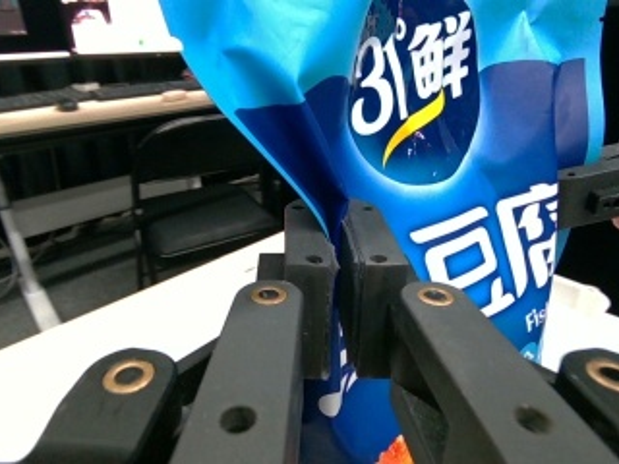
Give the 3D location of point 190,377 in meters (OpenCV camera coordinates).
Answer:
(-0.020, 0.024, 0.069)

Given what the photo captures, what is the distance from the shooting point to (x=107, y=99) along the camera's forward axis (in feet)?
4.54

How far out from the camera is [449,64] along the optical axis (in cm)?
11.9

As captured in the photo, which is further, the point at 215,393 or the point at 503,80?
the point at 503,80

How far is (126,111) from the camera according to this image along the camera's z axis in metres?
1.25

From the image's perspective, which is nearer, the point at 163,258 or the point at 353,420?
the point at 353,420

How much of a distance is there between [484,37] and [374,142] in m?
0.05

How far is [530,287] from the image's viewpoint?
166mm

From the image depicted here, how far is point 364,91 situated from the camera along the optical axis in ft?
0.34

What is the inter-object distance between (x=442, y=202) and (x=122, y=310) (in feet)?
1.70

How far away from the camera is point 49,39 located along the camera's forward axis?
1.42 m

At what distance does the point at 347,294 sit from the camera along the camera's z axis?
3.54 inches

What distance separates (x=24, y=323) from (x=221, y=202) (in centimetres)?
87.0

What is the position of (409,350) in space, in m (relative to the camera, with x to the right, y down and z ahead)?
(0.017, 0.021, 0.073)

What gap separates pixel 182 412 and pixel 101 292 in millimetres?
1810

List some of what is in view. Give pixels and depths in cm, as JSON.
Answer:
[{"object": "long desk", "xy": [37, 116], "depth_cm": 119.3}]

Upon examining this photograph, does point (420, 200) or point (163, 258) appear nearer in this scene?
point (420, 200)

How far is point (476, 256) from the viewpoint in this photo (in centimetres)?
14.4
